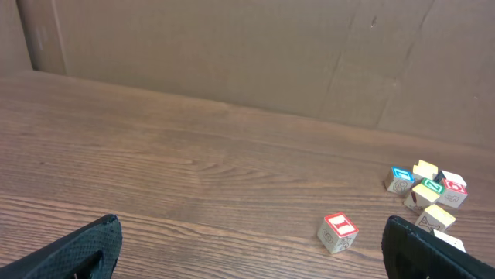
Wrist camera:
In a mirror-image copy of the picture, is the yellow-faced cube located at (435, 219) farther left than the pale cube located at (337, 232)?
=> yes
In Hebrew reading order, which of the yellow-faced cube located at (435, 219) or the pale cube located at (337, 232) would be read last?
=> the pale cube
